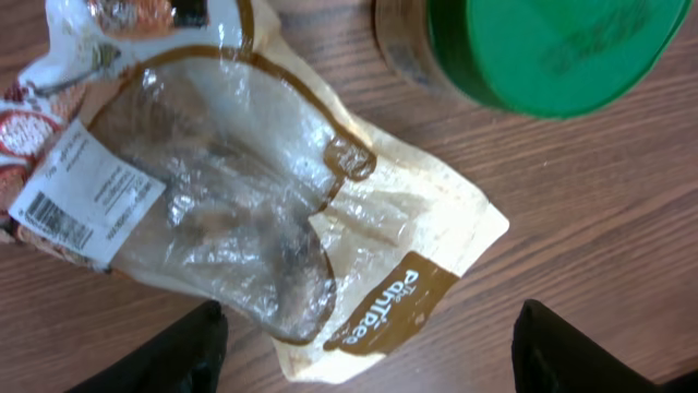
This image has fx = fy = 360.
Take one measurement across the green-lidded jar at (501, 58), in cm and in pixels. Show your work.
Real size ≈ 9.0 cm
Edge pixels: (386, 58), (657, 58)
Size in pixels = 657 - 386 = 271 px
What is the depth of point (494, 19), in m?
0.083
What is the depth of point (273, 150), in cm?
14.5
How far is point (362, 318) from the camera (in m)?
0.182
